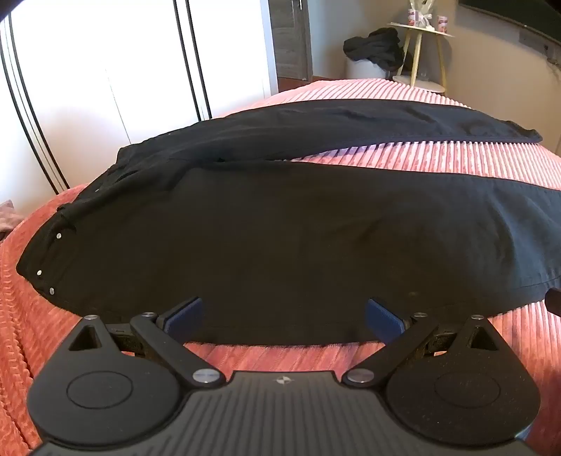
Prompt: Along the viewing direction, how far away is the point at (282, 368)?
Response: approx. 15.7 cm

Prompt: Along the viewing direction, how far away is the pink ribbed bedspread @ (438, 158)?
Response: approx. 31.7 cm

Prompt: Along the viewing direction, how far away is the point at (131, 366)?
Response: approx. 5.6 cm

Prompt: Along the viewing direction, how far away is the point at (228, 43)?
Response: approx. 110.2 cm

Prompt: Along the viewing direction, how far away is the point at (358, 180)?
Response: approx. 28.4 cm

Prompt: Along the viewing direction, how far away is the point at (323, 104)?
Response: approx. 46.5 cm

